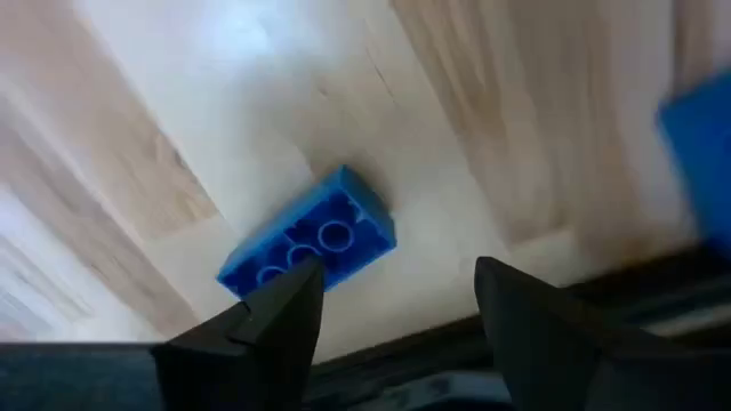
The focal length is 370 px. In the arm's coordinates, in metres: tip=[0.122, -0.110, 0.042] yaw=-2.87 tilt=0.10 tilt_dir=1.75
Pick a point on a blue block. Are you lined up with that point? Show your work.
Blue block: pixel (336, 224)
Spot straight below the gripper: (395, 206)
Offset right in the picture ≈ -0.023 m
Offset up in the picture ≈ 0.001 m
Picture right, in the arm's axes = (cos(yaw), sin(yaw)) = (cos(-2.87), sin(-2.87)) = (-0.963, -0.268)
Picture up, in the arm's axes = (-sin(yaw), cos(yaw)) = (0.268, -0.963)
Move = offset right · picture right + offset up · picture up = -0.023 · (-0.963, -0.268) + 0.001 · (0.268, -0.963) = (0.022, 0.005) m
Goal = tip + move = (0.122, -0.110) + (0.022, 0.005) = (0.144, -0.105) m
Length of the move = √(0.022² + 0.005²) = 0.023 m
Lined up (within 0.02 m)? 0.023 ≥ 0.02, so no
